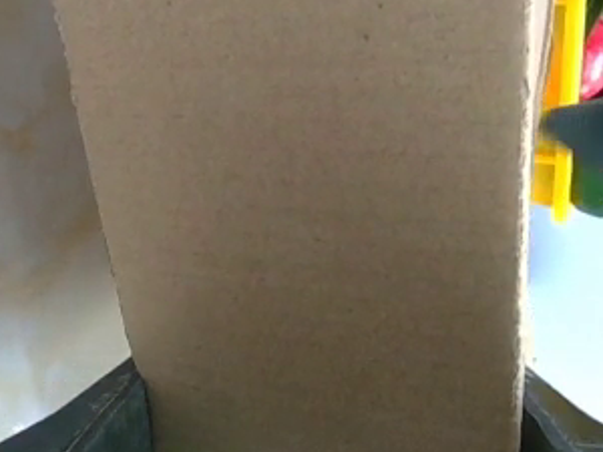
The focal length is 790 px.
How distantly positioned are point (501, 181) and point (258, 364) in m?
0.046

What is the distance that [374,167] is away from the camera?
0.098 metres

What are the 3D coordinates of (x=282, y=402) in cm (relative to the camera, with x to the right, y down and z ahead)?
(-0.3, 2.7, 11.7)

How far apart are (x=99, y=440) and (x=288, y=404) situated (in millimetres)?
30

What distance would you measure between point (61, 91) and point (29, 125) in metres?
0.013

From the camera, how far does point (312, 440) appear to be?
118 mm

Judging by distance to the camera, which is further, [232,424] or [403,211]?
[232,424]

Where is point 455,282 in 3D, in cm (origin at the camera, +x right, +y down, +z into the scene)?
(2.0, 0.7, 9.9)

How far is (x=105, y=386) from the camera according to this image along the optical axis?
120mm

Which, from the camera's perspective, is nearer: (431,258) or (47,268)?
(431,258)

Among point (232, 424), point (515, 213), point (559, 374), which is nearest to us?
point (515, 213)

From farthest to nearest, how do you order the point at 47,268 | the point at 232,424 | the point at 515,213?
1. the point at 47,268
2. the point at 232,424
3. the point at 515,213

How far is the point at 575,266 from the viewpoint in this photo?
33.25 inches

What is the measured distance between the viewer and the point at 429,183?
0.096 m

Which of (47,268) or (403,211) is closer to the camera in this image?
(403,211)

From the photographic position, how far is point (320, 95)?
0.319 ft

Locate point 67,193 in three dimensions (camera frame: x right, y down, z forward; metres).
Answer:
(-0.056, -0.008, 0.190)

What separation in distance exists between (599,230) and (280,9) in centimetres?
79.1

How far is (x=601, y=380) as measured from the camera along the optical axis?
87.1 centimetres

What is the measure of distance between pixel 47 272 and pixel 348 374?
102mm

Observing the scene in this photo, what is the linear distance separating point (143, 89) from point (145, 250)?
0.024m

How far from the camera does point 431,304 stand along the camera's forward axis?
102 mm

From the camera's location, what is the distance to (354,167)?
0.099m
